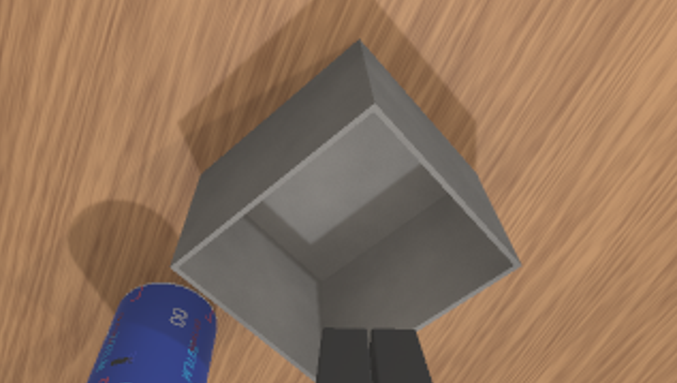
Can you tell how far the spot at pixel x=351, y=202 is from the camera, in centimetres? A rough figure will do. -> 29 centimeters
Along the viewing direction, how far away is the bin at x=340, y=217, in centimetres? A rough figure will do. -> 29 centimeters
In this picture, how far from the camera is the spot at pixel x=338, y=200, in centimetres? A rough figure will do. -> 29 centimeters
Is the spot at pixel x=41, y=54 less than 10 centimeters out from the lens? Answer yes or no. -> no
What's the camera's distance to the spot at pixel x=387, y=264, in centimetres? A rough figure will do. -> 28 centimeters
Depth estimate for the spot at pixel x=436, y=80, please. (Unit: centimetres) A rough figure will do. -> 26 centimeters
